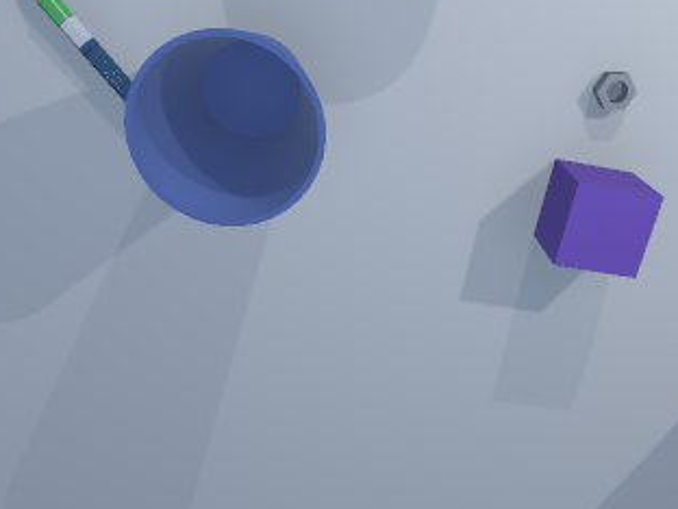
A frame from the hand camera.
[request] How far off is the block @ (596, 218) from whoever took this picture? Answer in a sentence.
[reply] From the viewpoint of this photo, the block @ (596, 218) is 0.40m away.
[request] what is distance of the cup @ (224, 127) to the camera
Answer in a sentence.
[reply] The image puts the cup @ (224, 127) at a depth of 0.43m.
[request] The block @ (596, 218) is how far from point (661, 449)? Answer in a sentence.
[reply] A straight line from point (661, 449) to the block @ (596, 218) would be 0.21m long.
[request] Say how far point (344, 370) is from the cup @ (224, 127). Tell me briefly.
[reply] Straight-line distance, point (344, 370) to the cup @ (224, 127): 0.17m.
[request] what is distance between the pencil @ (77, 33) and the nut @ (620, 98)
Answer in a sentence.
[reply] Measured point to point, the pencil @ (77, 33) and the nut @ (620, 98) are 0.29m apart.
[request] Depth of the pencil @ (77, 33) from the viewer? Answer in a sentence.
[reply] The depth of the pencil @ (77, 33) is 0.40m.
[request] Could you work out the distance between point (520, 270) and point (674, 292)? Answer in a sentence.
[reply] The distance from point (520, 270) to point (674, 292) is 0.10m.
